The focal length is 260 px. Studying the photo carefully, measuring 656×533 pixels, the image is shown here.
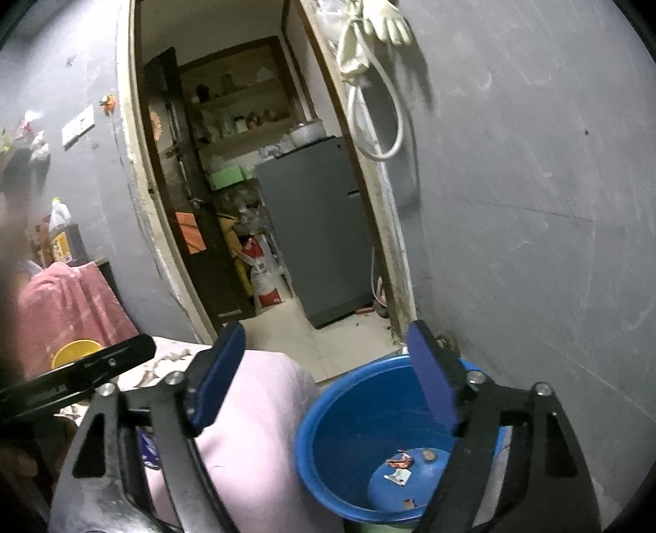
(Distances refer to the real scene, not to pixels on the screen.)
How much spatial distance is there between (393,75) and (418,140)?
222mm

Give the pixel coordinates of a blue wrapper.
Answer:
(149, 449)

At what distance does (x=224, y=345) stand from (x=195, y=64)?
238.8 cm

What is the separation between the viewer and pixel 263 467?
0.21 meters

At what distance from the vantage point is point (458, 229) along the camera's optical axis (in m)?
0.65

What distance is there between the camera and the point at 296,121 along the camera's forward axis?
5.735ft

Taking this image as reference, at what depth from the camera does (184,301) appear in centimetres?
73.6

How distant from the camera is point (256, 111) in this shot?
1711 mm

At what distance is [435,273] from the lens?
846 mm

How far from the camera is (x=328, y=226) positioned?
1154 millimetres

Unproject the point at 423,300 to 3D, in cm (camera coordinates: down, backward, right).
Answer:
(12.9, -91.8, 35.8)

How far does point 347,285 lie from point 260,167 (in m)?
0.68

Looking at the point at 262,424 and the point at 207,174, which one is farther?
the point at 207,174

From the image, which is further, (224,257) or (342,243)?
(224,257)

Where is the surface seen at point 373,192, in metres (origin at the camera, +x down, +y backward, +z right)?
(-0.239, -0.803, 0.149)

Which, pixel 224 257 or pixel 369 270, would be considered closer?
pixel 369 270

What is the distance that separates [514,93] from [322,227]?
94.1cm

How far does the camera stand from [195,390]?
6.8 cm
